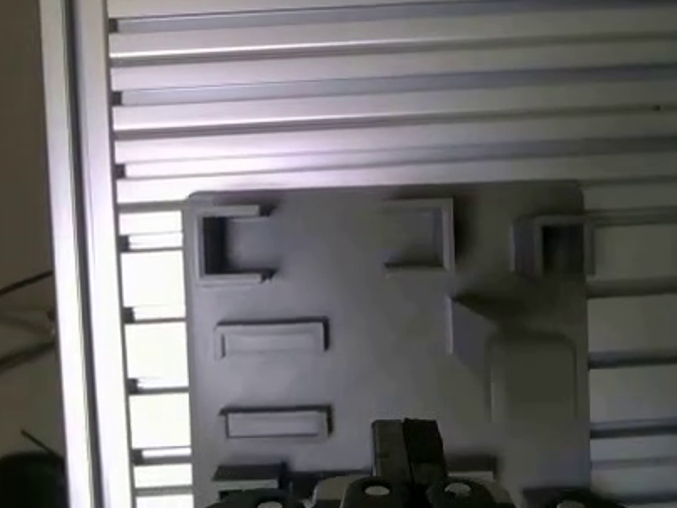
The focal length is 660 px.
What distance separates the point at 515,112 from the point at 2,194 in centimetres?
107.2

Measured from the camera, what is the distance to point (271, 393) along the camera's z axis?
35.7 cm

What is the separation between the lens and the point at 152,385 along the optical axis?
14.55 inches

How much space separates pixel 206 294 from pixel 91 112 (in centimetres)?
11.9

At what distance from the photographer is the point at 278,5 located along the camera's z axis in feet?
1.18

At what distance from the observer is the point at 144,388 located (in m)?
0.37

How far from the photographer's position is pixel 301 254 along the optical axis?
0.36m

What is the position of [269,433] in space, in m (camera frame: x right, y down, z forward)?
(-0.036, 0.095, 0.353)

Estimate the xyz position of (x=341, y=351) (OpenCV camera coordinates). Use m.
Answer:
(0.002, 0.052, 0.356)

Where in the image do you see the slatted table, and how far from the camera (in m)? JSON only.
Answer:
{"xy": [400, 2], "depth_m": 0.357}

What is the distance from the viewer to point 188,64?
0.36m

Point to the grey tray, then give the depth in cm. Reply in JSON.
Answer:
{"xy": [366, 269], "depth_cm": 35.5}

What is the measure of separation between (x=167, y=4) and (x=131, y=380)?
208 mm

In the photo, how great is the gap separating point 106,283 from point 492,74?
0.790 feet

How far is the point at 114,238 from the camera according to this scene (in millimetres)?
364

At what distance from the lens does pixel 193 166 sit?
36.2 cm
